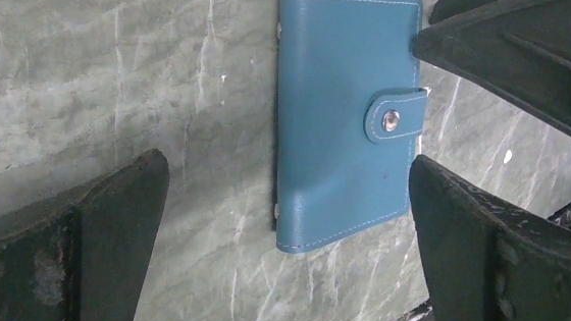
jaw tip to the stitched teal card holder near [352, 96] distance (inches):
1.9
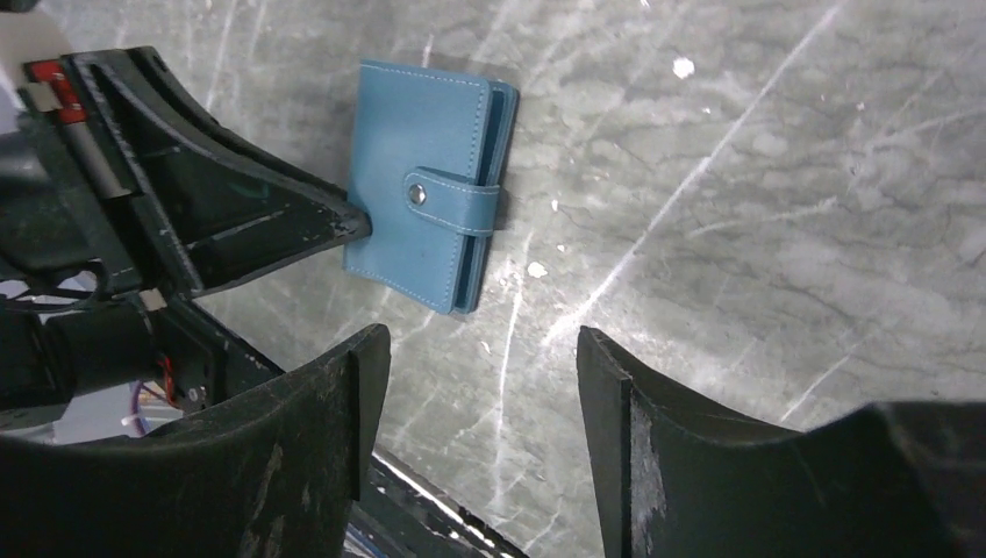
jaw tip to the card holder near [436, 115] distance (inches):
4.3
